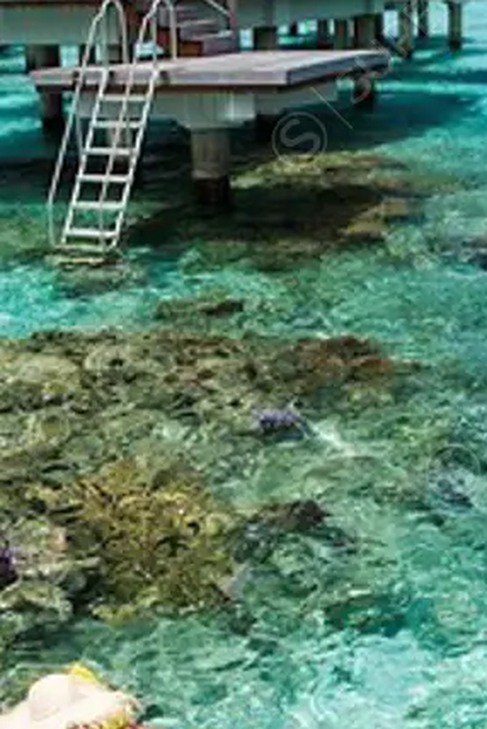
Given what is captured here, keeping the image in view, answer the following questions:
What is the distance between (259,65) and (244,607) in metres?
8.50

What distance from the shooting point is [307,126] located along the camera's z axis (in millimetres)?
22433

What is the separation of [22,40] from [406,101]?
45.4ft

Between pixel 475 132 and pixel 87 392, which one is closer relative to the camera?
pixel 87 392

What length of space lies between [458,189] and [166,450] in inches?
381

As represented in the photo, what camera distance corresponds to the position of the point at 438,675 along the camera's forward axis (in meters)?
5.72

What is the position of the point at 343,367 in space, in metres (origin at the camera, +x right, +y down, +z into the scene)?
(0.81, 0.02, 9.63)

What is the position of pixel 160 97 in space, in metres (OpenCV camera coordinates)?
(-0.93, -3.00, 13.44)

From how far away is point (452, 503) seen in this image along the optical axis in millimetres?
7319

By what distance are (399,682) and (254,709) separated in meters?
0.71

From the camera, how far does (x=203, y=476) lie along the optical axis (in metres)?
7.79

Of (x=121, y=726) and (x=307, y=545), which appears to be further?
(x=307, y=545)

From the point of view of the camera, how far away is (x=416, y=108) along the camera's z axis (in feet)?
83.9

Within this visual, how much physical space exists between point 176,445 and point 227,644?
96.3 inches

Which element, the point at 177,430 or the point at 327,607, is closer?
the point at 327,607

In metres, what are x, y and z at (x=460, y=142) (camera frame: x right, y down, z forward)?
(3.83, -3.92, 20.89)

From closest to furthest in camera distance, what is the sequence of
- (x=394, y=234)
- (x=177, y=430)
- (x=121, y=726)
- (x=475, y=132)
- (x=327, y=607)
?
(x=121, y=726) → (x=327, y=607) → (x=177, y=430) → (x=394, y=234) → (x=475, y=132)

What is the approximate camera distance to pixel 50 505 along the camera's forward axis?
7492 millimetres

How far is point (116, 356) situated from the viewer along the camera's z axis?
33.1 ft

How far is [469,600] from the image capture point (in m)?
6.31

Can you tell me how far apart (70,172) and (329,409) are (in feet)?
34.1

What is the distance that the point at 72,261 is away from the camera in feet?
43.3

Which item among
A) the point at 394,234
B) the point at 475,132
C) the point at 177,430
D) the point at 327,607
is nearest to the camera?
the point at 327,607
